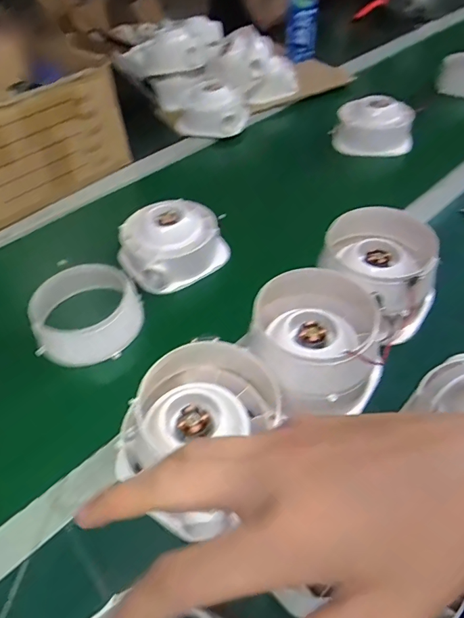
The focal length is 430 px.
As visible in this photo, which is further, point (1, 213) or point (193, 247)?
point (1, 213)

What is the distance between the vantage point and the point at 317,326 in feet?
1.418

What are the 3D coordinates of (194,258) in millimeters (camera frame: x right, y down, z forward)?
(-51, -69, 593)

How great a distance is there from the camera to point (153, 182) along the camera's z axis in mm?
786

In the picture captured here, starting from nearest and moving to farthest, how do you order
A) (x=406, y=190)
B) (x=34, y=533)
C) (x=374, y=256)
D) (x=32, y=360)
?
(x=34, y=533), (x=374, y=256), (x=32, y=360), (x=406, y=190)

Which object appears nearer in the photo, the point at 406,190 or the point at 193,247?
the point at 193,247

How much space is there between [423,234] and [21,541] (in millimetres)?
486

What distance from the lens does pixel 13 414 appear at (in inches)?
21.11

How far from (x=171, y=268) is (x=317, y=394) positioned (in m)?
0.266

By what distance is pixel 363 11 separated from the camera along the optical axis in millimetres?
1245

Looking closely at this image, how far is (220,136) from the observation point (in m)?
0.840

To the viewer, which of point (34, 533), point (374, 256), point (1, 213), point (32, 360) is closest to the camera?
point (34, 533)

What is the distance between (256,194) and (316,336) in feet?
1.698

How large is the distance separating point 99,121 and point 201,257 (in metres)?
0.309

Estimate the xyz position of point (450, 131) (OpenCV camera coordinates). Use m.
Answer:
(0.448, -0.365, 0.894)

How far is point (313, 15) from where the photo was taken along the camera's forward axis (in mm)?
1000

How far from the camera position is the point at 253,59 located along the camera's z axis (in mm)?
864

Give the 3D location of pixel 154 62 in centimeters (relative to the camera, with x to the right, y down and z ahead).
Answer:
(-16.1, -51.4, 90.6)

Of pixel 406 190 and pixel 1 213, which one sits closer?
pixel 1 213

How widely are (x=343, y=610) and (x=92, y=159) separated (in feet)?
2.452

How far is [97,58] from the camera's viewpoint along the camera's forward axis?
27.25 inches

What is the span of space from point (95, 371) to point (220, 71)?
66.3cm

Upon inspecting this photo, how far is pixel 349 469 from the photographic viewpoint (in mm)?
159
